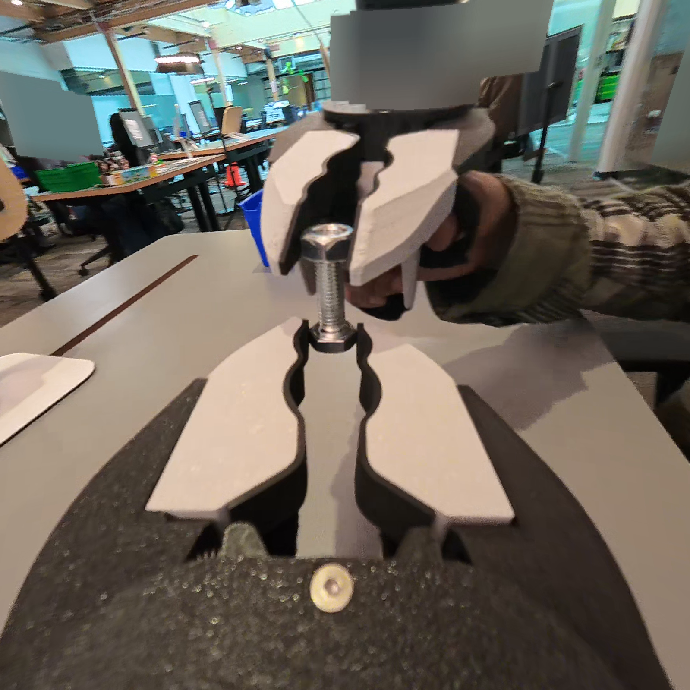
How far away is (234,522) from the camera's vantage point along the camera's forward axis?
0.204ft

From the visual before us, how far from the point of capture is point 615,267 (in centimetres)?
27.2

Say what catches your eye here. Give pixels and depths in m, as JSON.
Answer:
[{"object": "silver bolt", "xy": [328, 293], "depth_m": 0.120}, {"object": "nut", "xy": [327, 242], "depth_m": 0.108}, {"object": "plaid sleeve", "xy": [616, 257], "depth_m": 0.271}, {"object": "grey table", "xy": [571, 450], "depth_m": 0.233}]

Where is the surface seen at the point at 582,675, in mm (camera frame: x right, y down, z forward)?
(29, 40, 43)

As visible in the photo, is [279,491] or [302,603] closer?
[302,603]

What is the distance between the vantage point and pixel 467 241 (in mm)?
211

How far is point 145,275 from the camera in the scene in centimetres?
61.7

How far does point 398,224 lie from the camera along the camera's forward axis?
10.7cm

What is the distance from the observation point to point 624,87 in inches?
125.39

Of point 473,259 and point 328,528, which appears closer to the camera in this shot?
point 328,528

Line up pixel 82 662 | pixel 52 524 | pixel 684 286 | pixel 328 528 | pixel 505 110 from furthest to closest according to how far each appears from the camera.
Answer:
1. pixel 505 110
2. pixel 684 286
3. pixel 52 524
4. pixel 328 528
5. pixel 82 662

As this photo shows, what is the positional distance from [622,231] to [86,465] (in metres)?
0.451

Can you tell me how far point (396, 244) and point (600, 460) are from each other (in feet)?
0.705

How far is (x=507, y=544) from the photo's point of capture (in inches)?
2.35

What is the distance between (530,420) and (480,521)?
0.223 metres

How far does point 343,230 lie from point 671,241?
29.3 cm

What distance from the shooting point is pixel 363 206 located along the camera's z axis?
0.105 meters

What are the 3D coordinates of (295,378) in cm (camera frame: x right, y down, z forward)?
(-1.4, 0.9, 9.7)
